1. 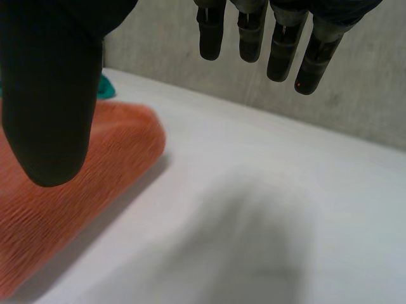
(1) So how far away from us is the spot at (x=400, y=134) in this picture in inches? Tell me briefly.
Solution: Depth: 20.9 inches.
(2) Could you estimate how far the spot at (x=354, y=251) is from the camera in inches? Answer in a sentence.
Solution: Its depth is about 8.5 inches.
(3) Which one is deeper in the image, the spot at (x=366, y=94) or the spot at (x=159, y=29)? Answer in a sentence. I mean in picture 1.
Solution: The spot at (x=159, y=29) is deeper.
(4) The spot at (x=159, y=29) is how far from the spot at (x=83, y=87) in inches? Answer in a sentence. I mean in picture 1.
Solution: It's about 31.0 inches.
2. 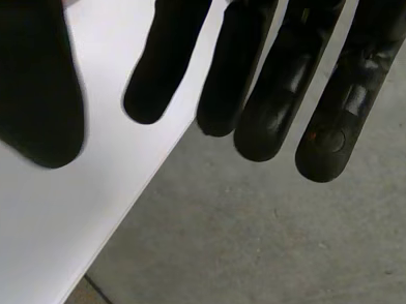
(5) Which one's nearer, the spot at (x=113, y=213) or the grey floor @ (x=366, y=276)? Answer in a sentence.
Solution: The nearer one is the spot at (x=113, y=213).
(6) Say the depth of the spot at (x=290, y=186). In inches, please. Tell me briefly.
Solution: About 29.3 inches.
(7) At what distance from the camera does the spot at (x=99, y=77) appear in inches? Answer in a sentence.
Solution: It's 10.7 inches away.
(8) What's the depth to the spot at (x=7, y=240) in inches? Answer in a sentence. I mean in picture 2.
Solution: I'd say 7.0 inches.
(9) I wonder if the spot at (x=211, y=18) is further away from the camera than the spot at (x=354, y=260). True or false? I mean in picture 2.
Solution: false
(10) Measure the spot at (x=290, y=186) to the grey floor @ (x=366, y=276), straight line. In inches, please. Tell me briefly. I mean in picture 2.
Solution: Just about 9.7 inches.
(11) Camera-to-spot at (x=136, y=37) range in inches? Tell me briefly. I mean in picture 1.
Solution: Looks like 32.4 inches.
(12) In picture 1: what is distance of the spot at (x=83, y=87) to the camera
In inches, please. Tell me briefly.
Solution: 2.8 inches or so.
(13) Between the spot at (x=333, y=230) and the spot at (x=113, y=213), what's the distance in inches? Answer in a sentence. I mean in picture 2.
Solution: It's about 24.1 inches.
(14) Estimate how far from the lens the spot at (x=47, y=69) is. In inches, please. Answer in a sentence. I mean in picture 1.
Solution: I'd say 2.6 inches.
